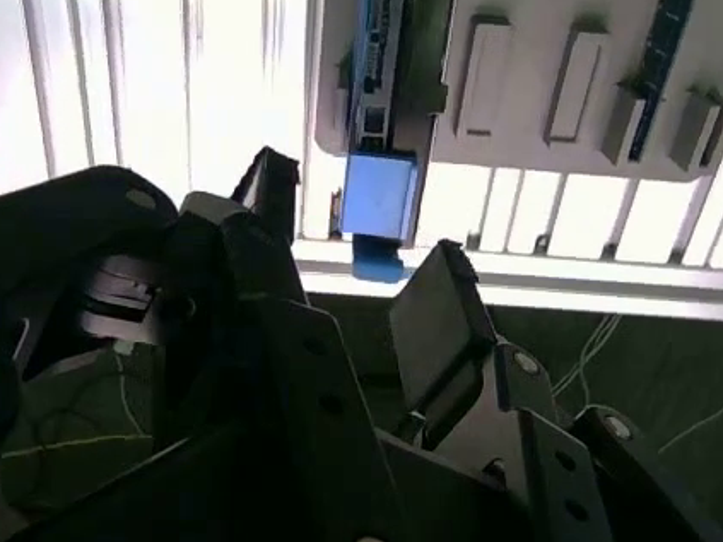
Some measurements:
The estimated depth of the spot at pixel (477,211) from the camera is 39 centimeters.
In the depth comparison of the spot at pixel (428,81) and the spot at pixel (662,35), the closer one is the spot at pixel (428,81).
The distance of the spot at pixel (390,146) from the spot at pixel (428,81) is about 2 centimeters.
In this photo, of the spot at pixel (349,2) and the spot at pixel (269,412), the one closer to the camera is the spot at pixel (269,412).
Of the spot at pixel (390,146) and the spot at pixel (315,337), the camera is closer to the spot at pixel (315,337).
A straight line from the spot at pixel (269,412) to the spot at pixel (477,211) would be 32 centimeters long.
